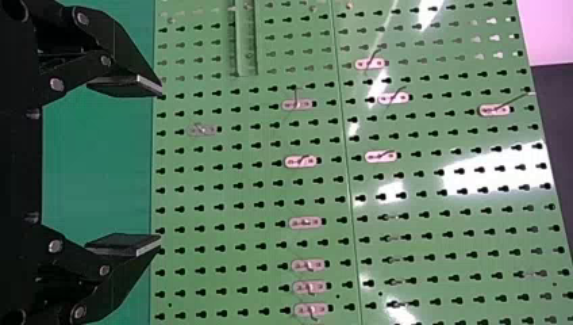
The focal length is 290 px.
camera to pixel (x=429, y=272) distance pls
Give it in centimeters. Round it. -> ~68 centimeters
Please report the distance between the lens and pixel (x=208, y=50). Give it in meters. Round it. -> ~0.81 meters
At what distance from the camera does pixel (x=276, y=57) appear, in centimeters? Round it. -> ~79 centimeters
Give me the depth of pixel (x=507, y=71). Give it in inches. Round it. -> ~30 inches
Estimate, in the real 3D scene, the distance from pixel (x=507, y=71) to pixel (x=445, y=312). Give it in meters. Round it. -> ~0.63 meters
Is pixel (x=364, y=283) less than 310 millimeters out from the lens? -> no
